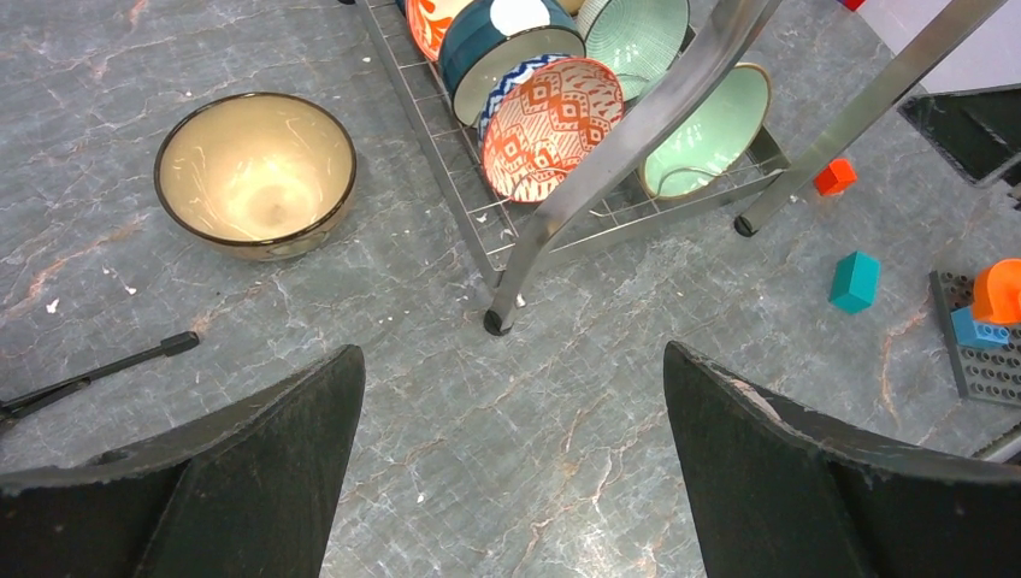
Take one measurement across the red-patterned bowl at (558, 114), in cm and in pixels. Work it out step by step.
Physical size ≈ 11.6 cm
Opposite edges: (490, 184), (604, 66)
Size in pixels = sqrt((604 - 490)^2 + (184 - 66)^2) = 164 px
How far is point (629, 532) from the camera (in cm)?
36.6
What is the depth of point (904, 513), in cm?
5.6
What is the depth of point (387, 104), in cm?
48.1
